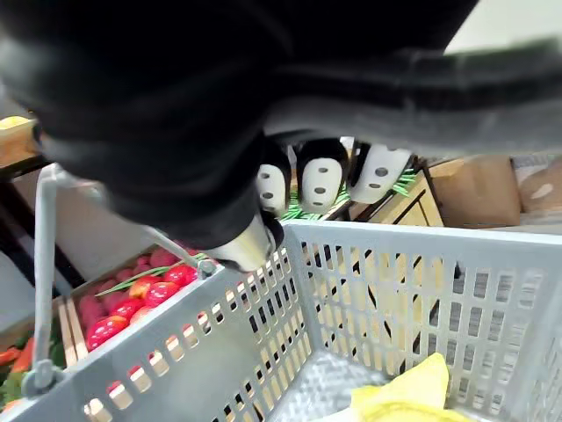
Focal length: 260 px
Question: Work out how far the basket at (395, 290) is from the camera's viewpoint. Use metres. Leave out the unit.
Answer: 0.250

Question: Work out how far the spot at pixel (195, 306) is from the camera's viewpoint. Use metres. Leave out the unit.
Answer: 0.224

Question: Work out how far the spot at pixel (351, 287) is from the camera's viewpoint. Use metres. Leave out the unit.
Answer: 0.281

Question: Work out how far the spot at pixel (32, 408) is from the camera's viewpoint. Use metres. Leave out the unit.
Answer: 0.145

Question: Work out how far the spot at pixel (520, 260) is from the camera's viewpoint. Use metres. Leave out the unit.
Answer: 0.181

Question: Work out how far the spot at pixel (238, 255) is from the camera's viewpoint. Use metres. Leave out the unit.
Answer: 0.097

